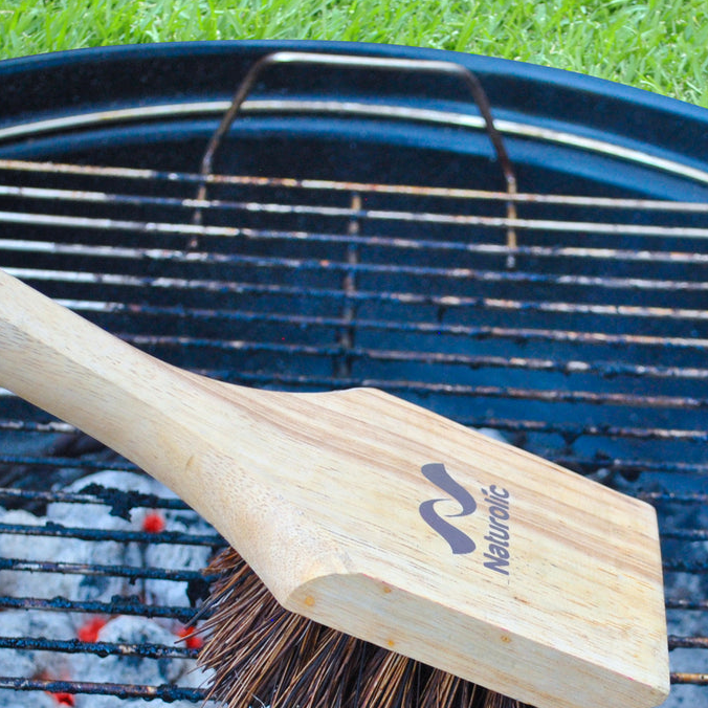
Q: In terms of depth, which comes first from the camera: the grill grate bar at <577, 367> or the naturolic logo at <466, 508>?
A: naturolic logo
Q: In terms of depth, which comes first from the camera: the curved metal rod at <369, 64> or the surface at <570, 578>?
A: surface at <570, 578>
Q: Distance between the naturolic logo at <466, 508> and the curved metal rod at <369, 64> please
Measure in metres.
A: 0.219
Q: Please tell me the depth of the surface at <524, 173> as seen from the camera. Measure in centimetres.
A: 61.8
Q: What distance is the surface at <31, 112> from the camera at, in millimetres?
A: 591
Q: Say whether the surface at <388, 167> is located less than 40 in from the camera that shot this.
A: yes
